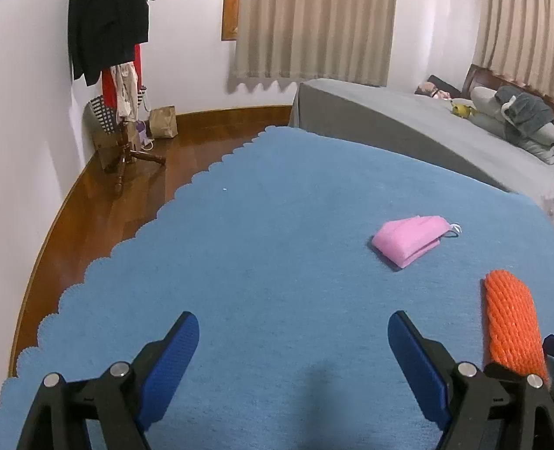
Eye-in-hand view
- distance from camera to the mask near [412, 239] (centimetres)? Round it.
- 22 centimetres
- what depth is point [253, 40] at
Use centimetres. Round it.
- 182 centimetres
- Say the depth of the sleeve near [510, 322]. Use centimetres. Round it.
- 14 centimetres
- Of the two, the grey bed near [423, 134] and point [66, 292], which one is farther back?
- the grey bed near [423, 134]
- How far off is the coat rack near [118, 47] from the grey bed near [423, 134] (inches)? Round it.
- 55 inches
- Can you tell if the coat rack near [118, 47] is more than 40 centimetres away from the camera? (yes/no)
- yes
